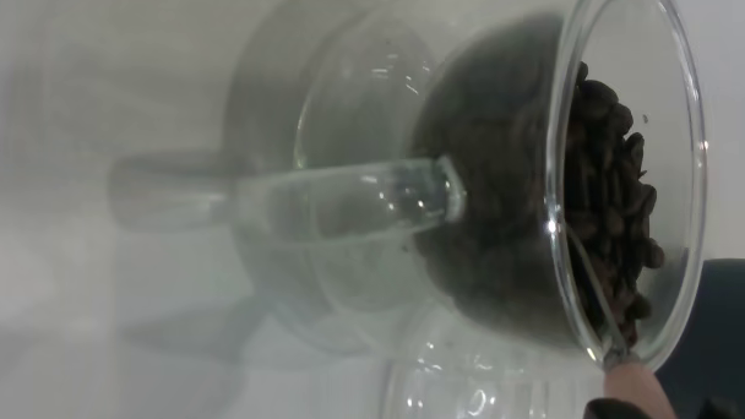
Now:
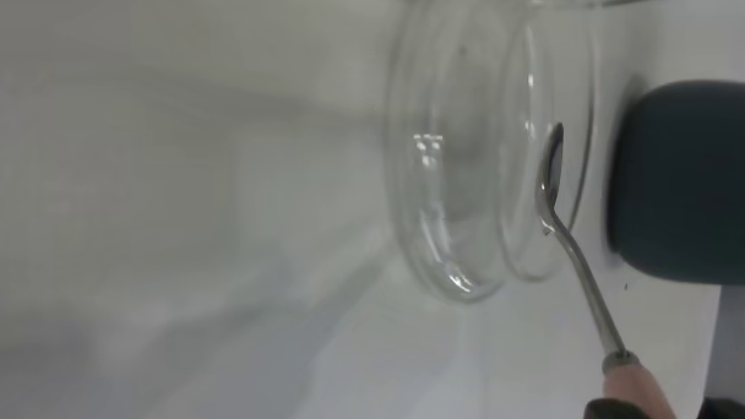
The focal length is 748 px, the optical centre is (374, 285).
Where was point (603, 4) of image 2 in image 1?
hidden
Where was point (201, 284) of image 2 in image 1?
out of view
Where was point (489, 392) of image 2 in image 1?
out of view
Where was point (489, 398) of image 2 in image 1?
out of view
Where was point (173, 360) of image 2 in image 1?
out of view
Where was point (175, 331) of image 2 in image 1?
out of view
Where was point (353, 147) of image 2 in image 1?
out of view
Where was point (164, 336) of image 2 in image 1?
out of view
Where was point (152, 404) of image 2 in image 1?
out of view
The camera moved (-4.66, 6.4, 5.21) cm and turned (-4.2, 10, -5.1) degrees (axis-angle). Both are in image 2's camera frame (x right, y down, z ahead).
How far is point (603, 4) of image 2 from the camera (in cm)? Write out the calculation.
Same point in image 1: hidden, so can't triangulate
Depth by eye ≈ 31.4 cm
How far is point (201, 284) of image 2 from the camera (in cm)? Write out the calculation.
Same point in image 1: out of view, so can't triangulate
Depth by eye ≈ 13.6 cm
